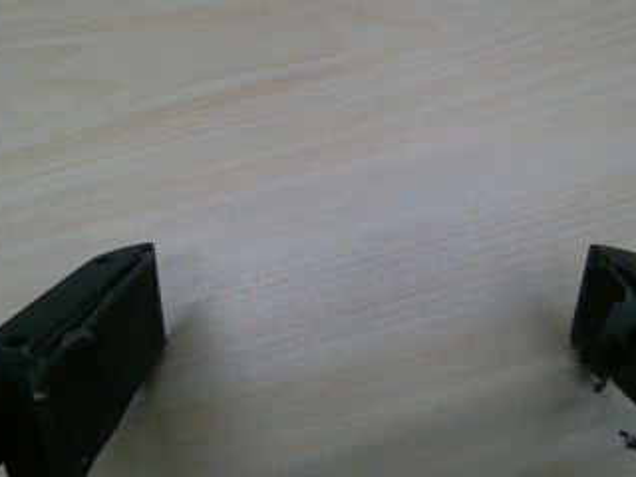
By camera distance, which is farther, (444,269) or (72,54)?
(72,54)

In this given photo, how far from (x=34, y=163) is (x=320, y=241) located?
0.101 meters

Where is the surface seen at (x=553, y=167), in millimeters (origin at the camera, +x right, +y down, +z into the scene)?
(75, -23, 135)

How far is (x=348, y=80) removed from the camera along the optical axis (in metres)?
0.154

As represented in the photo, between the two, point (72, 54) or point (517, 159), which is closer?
point (517, 159)

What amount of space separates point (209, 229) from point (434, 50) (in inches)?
4.09

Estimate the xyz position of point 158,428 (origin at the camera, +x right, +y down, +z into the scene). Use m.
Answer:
(-0.041, 0.049, 0.111)

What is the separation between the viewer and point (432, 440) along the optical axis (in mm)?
107

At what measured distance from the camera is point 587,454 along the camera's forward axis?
104mm

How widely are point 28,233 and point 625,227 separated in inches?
7.18

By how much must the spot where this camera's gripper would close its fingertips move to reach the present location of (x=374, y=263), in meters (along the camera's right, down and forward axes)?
(0.004, 0.000, 0.012)

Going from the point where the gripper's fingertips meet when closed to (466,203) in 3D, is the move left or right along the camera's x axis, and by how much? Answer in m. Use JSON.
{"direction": "right", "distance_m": 0.033}

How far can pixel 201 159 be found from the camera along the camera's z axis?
0.470ft

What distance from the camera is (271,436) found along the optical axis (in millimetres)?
109

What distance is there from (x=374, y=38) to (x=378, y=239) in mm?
82

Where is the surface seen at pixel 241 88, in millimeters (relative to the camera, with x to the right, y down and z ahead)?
(-27, -54, 155)

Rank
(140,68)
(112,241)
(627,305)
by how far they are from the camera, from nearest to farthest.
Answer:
1. (627,305)
2. (112,241)
3. (140,68)

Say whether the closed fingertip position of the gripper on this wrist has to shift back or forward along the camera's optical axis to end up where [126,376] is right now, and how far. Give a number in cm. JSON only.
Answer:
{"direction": "back", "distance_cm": 3.2}

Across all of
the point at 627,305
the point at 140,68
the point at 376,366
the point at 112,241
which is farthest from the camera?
the point at 140,68

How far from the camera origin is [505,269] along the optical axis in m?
0.123

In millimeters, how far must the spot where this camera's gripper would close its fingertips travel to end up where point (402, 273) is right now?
16

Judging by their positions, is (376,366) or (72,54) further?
(72,54)

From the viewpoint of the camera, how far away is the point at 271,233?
131mm

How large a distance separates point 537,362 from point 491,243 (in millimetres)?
35

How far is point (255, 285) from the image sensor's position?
12.5 centimetres

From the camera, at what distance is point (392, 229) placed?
12.9 cm

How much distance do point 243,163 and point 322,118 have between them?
31 millimetres
